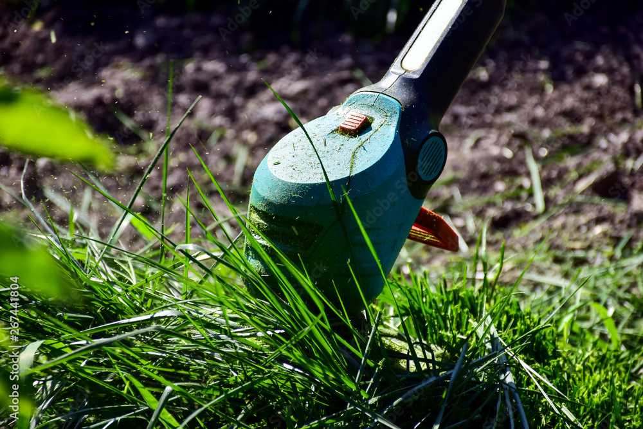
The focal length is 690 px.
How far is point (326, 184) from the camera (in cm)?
47.5
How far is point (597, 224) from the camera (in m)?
0.864
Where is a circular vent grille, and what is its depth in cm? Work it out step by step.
Location: (431, 158)
Opposite edges: (425, 180), (438, 136)
Size in pixels = √((438 − 425)² + (180 − 136)²) = 46 px
True size ≈ 3.5 cm
Distance = focal length × true size ÷ size in pixels = 690 × 3.5 ÷ 46 = 52.5 cm
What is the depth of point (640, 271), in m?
0.785
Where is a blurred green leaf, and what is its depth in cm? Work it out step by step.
Location: (608, 323)
Opposite edges: (596, 302), (619, 346)
Size in pixels = √((619 − 596)² + (346 − 302)²) = 50 px
True size ≈ 4.8 cm
Distance = focal length × true size ÷ size in pixels = 690 × 4.8 ÷ 50 = 66.2 cm
